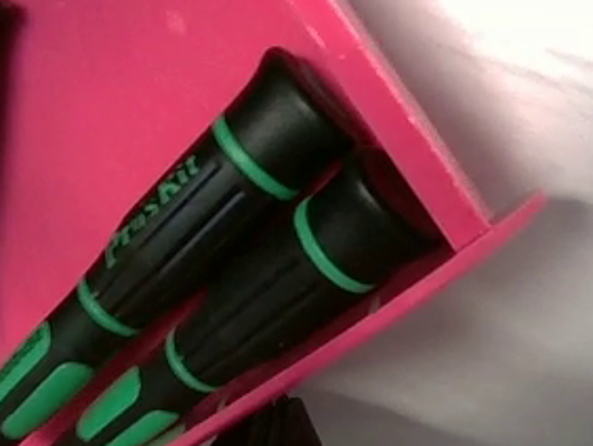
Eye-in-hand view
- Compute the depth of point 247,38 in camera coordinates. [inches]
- 5.1 in.
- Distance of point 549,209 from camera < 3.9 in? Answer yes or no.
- No.
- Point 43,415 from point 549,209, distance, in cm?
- 9.2 cm.
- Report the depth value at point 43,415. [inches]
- 5.6 in.
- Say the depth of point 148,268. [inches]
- 4.9 in.
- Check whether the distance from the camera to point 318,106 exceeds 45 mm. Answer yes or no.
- Yes.
